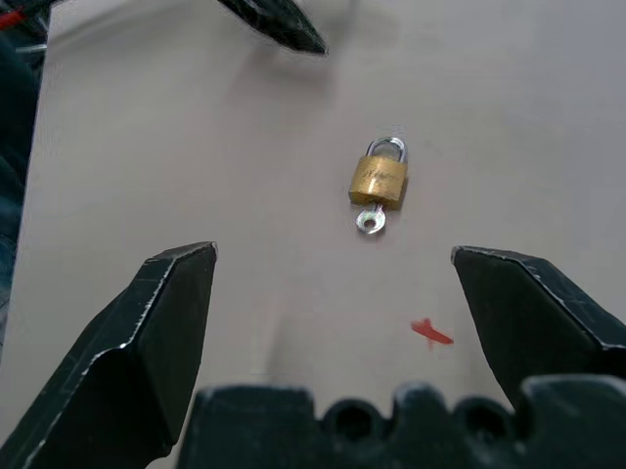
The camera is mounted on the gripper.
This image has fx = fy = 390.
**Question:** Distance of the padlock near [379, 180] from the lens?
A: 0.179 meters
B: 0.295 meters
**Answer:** A: 0.179 meters

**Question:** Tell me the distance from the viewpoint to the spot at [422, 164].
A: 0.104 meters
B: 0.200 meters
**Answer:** B: 0.200 meters

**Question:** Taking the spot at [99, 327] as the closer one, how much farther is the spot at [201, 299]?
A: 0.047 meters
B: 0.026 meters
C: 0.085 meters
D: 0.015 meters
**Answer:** B: 0.026 meters

